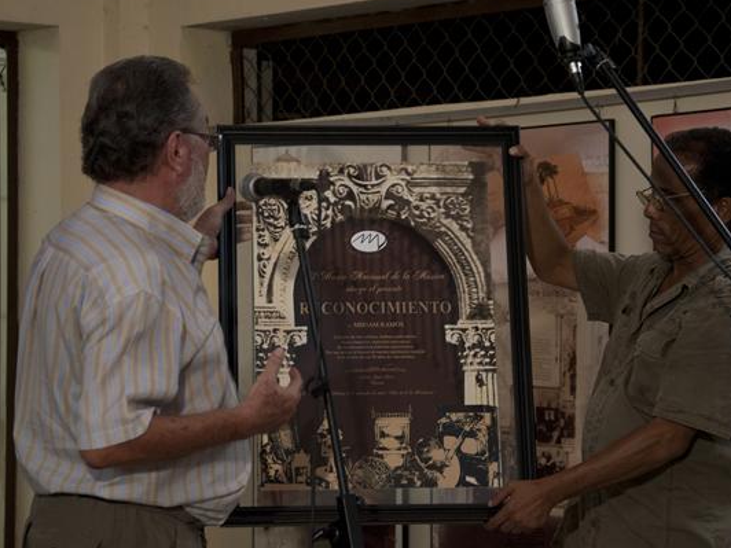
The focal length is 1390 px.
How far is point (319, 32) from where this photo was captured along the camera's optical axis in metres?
4.89

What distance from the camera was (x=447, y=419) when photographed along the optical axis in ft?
9.20

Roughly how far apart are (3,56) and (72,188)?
1.91 feet

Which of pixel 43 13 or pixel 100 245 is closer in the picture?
pixel 100 245

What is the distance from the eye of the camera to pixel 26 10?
493 centimetres

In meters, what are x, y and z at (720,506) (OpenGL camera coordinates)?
(0.69, -0.45, -2.70)

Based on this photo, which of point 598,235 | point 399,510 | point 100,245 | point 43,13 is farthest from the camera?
point 43,13

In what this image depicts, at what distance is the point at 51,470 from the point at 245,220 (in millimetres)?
685

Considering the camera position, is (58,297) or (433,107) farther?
(433,107)

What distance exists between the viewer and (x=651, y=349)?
106 inches

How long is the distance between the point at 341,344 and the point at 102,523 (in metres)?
0.67

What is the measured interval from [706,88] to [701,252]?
127cm

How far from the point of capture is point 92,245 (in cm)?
232

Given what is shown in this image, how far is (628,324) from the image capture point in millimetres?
2814

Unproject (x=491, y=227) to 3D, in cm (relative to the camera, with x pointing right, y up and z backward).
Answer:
(26, 10, -285)

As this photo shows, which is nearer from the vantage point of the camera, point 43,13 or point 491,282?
point 491,282

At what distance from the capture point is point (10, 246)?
16.9 feet

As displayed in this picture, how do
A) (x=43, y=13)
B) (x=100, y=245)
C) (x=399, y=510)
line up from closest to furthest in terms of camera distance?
(x=100, y=245), (x=399, y=510), (x=43, y=13)

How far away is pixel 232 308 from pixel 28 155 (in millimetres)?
2613

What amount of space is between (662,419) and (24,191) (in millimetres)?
3173

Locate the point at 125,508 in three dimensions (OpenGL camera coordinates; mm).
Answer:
(-399, -391, -2327)

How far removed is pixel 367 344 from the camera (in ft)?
9.17

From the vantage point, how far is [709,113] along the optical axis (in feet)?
12.7
